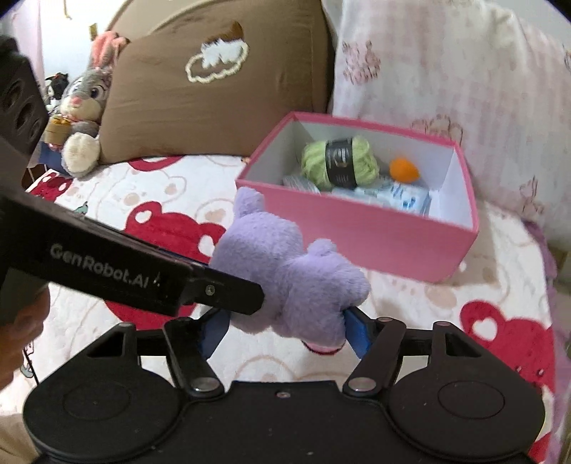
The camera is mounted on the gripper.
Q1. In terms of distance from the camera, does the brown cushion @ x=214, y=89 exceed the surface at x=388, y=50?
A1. Yep.

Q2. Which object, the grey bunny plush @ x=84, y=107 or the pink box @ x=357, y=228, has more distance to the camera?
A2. The grey bunny plush is more distant.

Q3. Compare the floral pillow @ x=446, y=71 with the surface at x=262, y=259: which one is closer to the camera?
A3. The surface at x=262, y=259 is closer to the camera.

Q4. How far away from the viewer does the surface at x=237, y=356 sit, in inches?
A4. Somewhere near 11.2 in.

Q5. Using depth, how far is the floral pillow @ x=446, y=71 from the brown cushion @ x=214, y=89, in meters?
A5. Straight line: 0.398 m.

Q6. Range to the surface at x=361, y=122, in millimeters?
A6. Around 370 mm.

